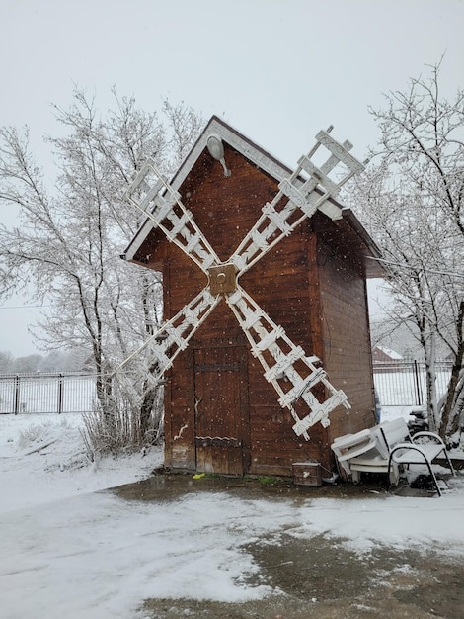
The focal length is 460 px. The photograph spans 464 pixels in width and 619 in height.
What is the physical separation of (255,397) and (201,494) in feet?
6.34

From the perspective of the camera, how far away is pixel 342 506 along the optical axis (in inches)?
248

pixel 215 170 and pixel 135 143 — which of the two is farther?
pixel 135 143

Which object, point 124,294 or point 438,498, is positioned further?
point 124,294

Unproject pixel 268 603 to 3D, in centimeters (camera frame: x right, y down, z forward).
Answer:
(30, 243, 379)

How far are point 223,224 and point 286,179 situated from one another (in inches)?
76.3

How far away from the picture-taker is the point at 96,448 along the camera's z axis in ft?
33.6

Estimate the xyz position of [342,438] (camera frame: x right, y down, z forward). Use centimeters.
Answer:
(185, 217, 771)

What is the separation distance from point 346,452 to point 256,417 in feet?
5.47

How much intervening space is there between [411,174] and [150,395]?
790 centimetres

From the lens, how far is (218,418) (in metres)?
8.72

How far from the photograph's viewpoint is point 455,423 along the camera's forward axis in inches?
407

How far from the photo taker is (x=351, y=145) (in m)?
7.21

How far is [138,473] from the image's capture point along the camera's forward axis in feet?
30.8

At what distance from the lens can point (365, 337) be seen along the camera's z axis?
11492 millimetres

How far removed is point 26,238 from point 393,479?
34.1 feet

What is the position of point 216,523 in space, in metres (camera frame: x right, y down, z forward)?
(-0.20, 2.76, 5.91)

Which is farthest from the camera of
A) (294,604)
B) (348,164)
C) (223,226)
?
(223,226)

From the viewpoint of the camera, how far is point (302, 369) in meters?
7.98

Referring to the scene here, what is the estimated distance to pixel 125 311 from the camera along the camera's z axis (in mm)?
12477

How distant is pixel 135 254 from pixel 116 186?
3992mm

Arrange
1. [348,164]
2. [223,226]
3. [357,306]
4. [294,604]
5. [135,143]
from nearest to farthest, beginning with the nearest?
[294,604] < [348,164] < [223,226] < [357,306] < [135,143]

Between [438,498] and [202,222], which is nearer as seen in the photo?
[438,498]
